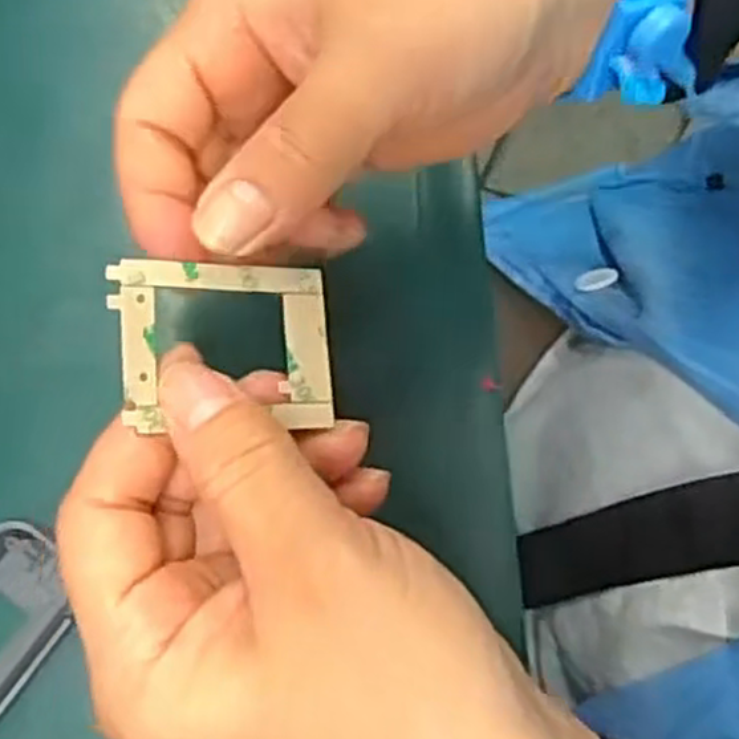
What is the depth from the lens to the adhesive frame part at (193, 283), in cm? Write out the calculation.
Opposite edges: (119, 345), (330, 345)
True span across the view ~ 4.9 cm
Span in the image = 330 - 119 = 211 px
Focal length ~ 980 px
Distance from the camera = focal length * true span / span in the image = 980 * 4.9 / 211 = 22.8 cm
